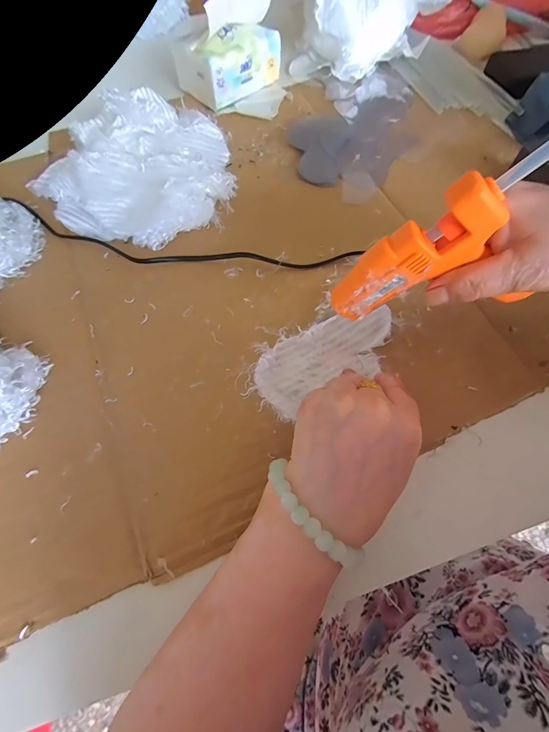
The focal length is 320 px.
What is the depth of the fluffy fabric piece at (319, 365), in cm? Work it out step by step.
Opposite edges: (255, 387), (391, 312)
Real size ~ 13.6 cm
Size in pixels = sqrt((391 - 255)**2 + (387 - 312)**2) = 155 px
Depth = focal length * real size / size in pixels = 320 * 13.6 / 155 = 28.1 cm
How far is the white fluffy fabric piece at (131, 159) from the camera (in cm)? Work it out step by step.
Opposite edges: (196, 110), (83, 235)
Real size ~ 18.9 cm
Size in pixels = sqrt((196 - 83)**2 + (235 - 110)**2) = 169 px
Depth = focal length * real size / size in pixels = 320 * 18.9 / 169 = 35.8 cm
